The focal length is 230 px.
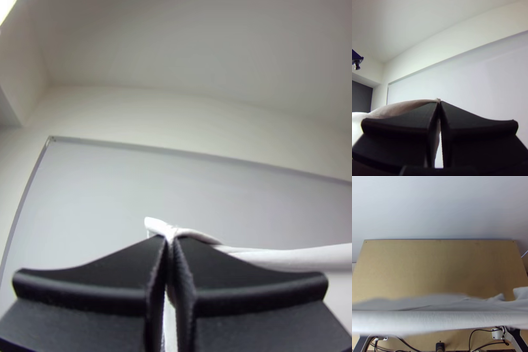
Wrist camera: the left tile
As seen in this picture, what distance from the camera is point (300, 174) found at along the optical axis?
0.914 meters

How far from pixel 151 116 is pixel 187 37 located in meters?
0.429

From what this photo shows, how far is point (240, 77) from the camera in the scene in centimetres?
101.5

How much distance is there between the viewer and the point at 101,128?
1019 mm

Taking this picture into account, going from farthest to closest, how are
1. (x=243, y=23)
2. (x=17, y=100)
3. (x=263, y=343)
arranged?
(x=17, y=100)
(x=243, y=23)
(x=263, y=343)

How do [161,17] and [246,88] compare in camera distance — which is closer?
[161,17]

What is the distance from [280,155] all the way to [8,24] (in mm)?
1498

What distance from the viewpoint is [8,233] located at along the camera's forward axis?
747 millimetres

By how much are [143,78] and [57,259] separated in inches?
38.21

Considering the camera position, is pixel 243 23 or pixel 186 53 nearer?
pixel 243 23

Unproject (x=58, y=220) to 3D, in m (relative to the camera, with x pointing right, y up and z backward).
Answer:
(-0.460, -0.172, -0.787)

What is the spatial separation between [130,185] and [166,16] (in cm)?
76.9

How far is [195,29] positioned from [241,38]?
0.688 feet

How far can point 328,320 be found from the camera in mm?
32

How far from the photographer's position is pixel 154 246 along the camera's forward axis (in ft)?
0.270

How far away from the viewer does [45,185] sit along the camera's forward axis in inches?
33.83

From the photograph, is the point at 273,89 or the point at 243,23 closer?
the point at 243,23

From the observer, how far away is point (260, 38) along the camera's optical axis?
32.53 inches

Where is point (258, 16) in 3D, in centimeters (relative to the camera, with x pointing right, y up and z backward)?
(35.9, 68.8, -74.2)

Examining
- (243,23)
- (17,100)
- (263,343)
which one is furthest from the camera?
(17,100)

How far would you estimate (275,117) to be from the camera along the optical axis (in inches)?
42.84

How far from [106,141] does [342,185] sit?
3.793 ft

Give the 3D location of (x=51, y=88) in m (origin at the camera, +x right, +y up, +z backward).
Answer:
(-0.796, 0.564, -1.208)
